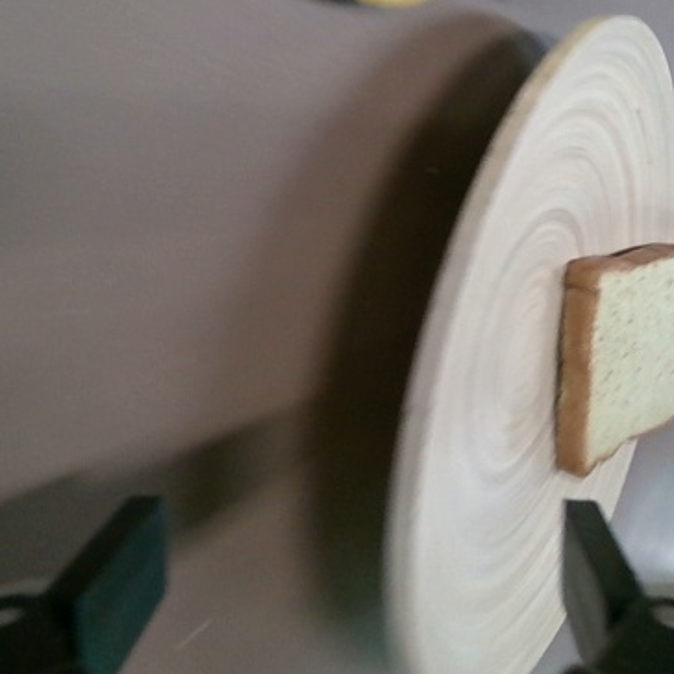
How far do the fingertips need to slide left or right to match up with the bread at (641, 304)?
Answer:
12.3 cm to the right.
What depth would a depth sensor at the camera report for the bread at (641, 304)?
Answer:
35.1 cm.
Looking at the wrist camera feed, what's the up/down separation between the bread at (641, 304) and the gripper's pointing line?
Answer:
1.8 cm up.
